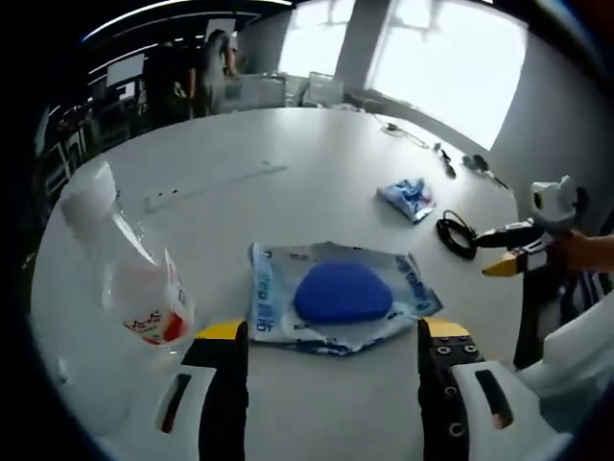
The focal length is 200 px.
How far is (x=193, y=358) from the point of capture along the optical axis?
0.058 meters

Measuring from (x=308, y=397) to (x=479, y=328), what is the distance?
0.841ft

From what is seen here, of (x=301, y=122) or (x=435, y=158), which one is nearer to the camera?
(x=301, y=122)

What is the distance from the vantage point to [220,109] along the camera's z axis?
158.4 centimetres

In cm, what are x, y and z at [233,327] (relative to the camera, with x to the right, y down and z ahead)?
(-4.9, 4.7, 9.0)

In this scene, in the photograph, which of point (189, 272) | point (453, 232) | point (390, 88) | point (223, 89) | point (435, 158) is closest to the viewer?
point (189, 272)

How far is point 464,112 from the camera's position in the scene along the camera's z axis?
4.797 ft

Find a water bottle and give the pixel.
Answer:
(134, 278)

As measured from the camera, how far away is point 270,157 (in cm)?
43.3

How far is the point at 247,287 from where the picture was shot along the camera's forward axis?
0.683 feet

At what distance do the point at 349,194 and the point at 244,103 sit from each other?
177.3cm

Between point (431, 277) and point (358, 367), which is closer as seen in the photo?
point (358, 367)

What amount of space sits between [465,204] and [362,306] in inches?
20.45

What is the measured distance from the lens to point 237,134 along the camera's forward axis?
0.511m

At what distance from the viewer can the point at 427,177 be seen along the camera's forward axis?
56.4 cm

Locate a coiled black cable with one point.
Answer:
[457, 232]

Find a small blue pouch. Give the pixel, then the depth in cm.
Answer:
(407, 198), 37.1 cm

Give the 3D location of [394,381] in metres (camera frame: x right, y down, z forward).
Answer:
(0.069, 0.148, 0.162)

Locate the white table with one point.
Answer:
(240, 162)

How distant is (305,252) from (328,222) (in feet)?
0.286

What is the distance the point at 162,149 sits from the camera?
0.399 metres
